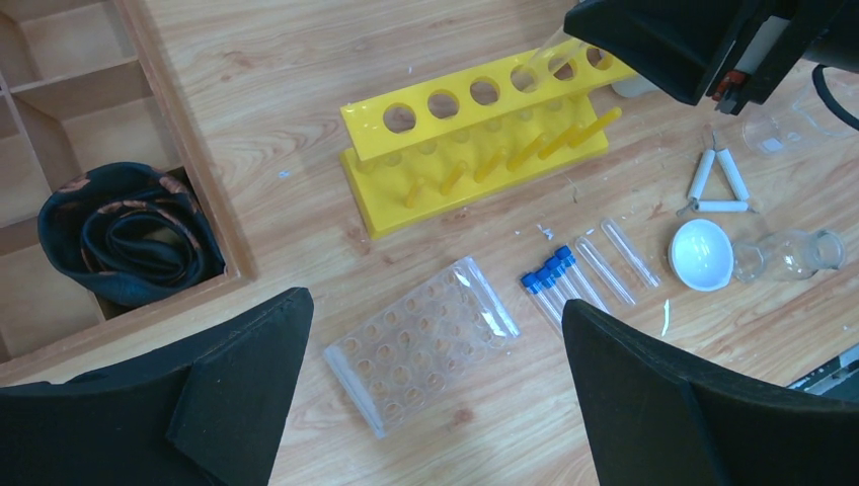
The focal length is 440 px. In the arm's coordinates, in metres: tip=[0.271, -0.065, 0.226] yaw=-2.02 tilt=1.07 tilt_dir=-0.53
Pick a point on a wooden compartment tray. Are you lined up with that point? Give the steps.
Wooden compartment tray: pixel (93, 113)
Spot straight below the gripper: (396, 317)
Error right in the image ~ -0.242 m
Error up in the image ~ 0.149 m
Image right, in the arm's axes = (cos(yaw), sin(yaw)) = (cos(-2.02), sin(-2.02)) = (-0.434, -0.901)
Image up, in the arm's axes = (-sin(yaw), cos(yaw)) = (0.901, -0.434)
Move = error right * image right + error up * image up = -0.242 * (-0.434, -0.901) + 0.149 * (0.901, -0.434) = (0.239, 0.153) m
New position = tip + move = (0.271, -0.065) + (0.239, 0.153) = (0.510, 0.088) m
Length of the move = sqrt(0.239**2 + 0.153**2) = 0.284 m
Lined up (within 0.02 m)? 0.284 >= 0.02, so no
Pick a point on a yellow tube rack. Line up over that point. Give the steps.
Yellow tube rack: pixel (424, 169)
Spot straight below the gripper: (396, 317)
Error right in the image ~ 0.018 m
Error up in the image ~ 0.122 m
Image right, in the arm's axes = (cos(yaw), sin(yaw)) = (cos(-2.02), sin(-2.02)) = (-0.434, -0.901)
Image up, in the arm's axes = (-sin(yaw), cos(yaw)) = (0.901, -0.434)
Move = error right * image right + error up * image up = 0.018 * (-0.434, -0.901) + 0.122 * (0.901, -0.434) = (0.102, -0.069) m
New position = tip + move = (0.271, -0.065) + (0.102, -0.069) = (0.373, -0.134) m
Length of the move = sqrt(0.102**2 + (-0.069)**2) = 0.123 m
Lined up already (within 0.02 m)? 0.123 >= 0.02, so no
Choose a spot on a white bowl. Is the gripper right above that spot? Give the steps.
White bowl: pixel (702, 252)
Spot straight below the gripper: (396, 317)
Error right in the image ~ 0.279 m
Error up in the image ~ 0.067 m
Image right, in the arm's axes = (cos(yaw), sin(yaw)) = (cos(-2.02), sin(-2.02)) = (-0.434, -0.901)
Image up, in the arm's axes = (-sin(yaw), cos(yaw)) = (0.901, -0.434)
Move = error right * image right + error up * image up = 0.279 * (-0.434, -0.901) + 0.067 * (0.901, -0.434) = (-0.061, -0.280) m
New position = tip + move = (0.271, -0.065) + (-0.061, -0.280) = (0.210, -0.345) m
Length of the move = sqrt((-0.061)**2 + (-0.280)**2) = 0.287 m
Lined up (within 0.02 m)? 0.287 >= 0.02, so no
